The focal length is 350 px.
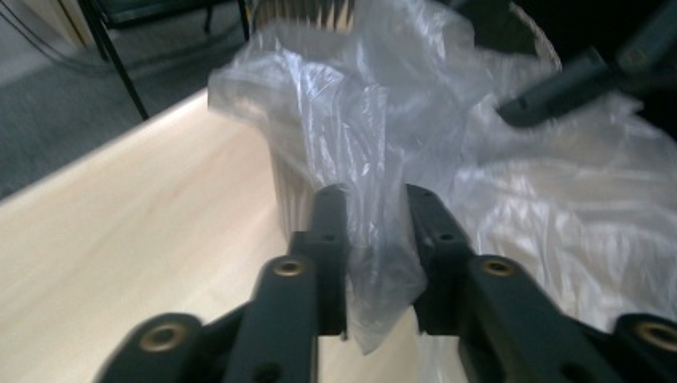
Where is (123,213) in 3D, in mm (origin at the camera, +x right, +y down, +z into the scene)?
(-247, 25, 394)

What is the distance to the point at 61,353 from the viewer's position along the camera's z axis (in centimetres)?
31.8

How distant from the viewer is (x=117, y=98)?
1.291 meters

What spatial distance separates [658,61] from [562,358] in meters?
0.105

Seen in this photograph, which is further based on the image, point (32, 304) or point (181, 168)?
point (181, 168)

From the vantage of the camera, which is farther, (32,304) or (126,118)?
(126,118)

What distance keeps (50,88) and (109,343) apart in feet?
4.497

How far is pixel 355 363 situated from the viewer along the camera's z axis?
352mm

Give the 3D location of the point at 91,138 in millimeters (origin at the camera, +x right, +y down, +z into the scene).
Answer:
(-857, -186, 1192)

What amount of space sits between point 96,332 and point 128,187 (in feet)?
0.535

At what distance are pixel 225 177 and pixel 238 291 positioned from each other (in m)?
0.146

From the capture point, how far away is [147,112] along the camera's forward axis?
1.278 metres

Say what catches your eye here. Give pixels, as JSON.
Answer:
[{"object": "bag", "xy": [376, 144]}]

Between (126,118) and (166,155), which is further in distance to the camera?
(126,118)

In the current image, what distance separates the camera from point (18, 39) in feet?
4.173

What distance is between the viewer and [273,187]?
44.2 cm

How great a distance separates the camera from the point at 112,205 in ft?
1.302

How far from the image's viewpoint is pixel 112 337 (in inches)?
13.02
